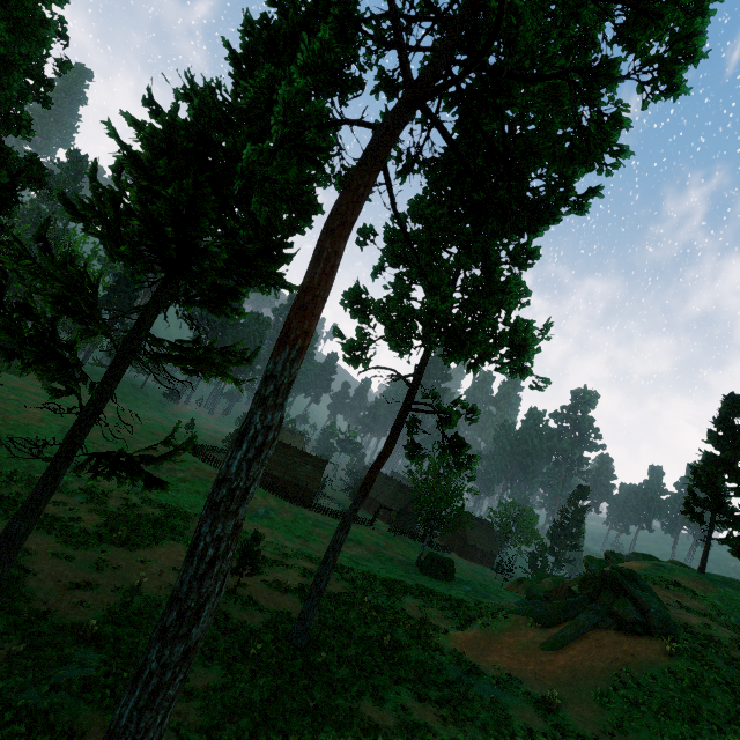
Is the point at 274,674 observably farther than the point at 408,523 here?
No

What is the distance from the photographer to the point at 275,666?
15.2 meters

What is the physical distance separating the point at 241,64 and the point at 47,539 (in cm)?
2629

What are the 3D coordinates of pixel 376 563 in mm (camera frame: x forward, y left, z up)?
(40281, -692, -21085)

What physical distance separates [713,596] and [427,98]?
1515 inches

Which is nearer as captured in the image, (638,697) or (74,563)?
(638,697)

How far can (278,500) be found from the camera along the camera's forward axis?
49.2m

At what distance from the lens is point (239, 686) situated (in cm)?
1331

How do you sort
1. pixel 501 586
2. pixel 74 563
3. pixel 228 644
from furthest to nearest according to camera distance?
1. pixel 501 586
2. pixel 74 563
3. pixel 228 644

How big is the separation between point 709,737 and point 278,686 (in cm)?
1743

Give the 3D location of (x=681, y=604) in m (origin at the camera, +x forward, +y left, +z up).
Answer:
(25.38, -21.37, -16.06)

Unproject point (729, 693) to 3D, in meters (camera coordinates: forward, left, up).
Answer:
(16.56, -16.07, -14.47)

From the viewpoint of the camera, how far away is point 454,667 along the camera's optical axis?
19.6m

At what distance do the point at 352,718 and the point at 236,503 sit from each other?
11.2 meters

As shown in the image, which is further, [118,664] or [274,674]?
[274,674]

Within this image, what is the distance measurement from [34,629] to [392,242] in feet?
69.6

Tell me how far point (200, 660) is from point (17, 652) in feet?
18.9

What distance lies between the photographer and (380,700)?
49.3ft

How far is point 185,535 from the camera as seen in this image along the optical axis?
2842 centimetres

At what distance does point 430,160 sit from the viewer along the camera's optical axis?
63.9 feet

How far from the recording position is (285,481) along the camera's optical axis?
61906 mm

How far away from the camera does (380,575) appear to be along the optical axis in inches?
1385

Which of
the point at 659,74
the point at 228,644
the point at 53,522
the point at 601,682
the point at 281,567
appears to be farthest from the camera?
the point at 281,567
